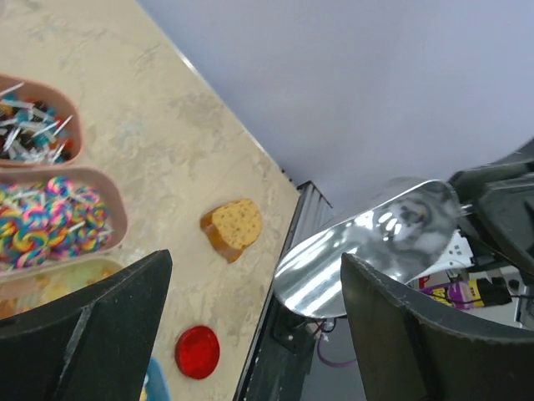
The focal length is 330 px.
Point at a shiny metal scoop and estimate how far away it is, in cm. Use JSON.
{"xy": [403, 230], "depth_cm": 19.2}
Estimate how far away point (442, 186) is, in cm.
17.7
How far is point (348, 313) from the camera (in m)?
0.130
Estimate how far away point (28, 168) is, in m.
0.320
